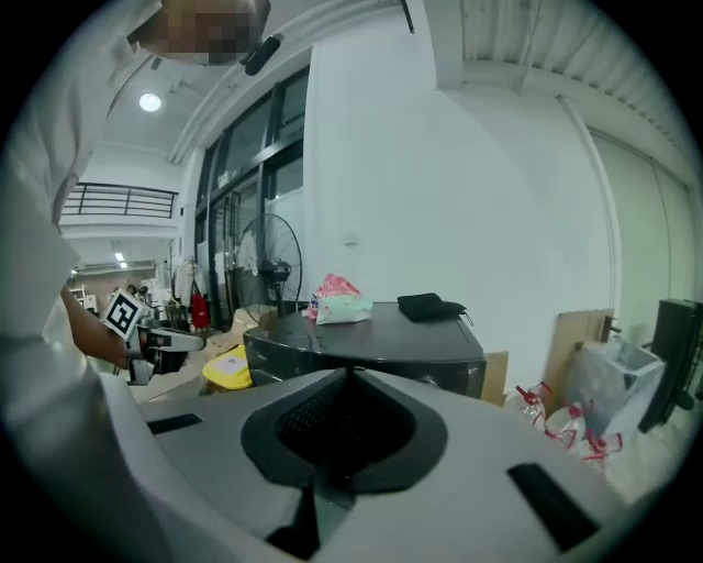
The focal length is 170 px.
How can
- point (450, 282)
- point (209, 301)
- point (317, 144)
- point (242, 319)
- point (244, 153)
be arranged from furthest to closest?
1. point (209, 301)
2. point (244, 153)
3. point (242, 319)
4. point (317, 144)
5. point (450, 282)

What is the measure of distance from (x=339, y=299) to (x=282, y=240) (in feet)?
5.187

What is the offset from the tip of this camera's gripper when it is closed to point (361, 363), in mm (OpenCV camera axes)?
(23, 86, 163)

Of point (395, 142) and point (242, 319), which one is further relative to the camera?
point (242, 319)

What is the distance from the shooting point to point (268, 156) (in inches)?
64.52

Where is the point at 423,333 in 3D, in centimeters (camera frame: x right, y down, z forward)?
(16.3, 11.6, 35.5)

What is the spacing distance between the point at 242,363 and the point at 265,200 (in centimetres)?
187.7

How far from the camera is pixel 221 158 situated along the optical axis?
2358mm

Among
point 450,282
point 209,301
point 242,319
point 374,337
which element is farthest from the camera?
point 209,301

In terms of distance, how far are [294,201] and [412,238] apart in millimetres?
1380

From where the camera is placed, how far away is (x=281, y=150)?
61.24 inches

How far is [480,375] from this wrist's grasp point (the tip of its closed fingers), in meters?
0.249

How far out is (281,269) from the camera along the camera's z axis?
43.96 inches

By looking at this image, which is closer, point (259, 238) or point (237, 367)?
point (237, 367)

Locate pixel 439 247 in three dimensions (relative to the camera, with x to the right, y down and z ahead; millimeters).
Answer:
(509, -206, 890)

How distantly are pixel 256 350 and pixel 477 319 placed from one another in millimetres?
1099

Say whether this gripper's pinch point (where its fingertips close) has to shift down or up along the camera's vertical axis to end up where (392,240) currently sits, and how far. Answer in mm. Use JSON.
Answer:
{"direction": "up", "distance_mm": 319}

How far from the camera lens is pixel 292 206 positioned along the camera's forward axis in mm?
1681

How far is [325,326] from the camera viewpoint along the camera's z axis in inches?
18.37

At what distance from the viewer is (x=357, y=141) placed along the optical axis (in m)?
0.993

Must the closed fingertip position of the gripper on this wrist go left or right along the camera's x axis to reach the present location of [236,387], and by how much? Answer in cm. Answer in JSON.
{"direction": "left", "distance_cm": 53.1}

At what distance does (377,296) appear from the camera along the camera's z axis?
1.075 meters

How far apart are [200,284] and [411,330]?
137.88 inches

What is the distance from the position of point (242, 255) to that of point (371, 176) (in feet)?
6.658

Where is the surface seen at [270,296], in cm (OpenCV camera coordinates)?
(-98.9, 15.9, 187.6)

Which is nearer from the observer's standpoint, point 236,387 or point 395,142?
point 236,387

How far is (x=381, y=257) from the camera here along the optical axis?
103.4 cm
